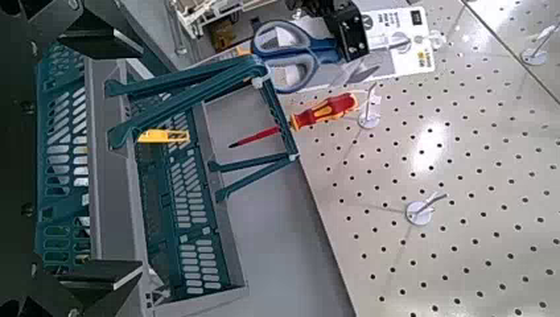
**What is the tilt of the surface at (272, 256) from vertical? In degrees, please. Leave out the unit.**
90

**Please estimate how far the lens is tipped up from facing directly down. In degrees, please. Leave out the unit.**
26

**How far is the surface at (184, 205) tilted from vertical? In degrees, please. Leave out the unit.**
88

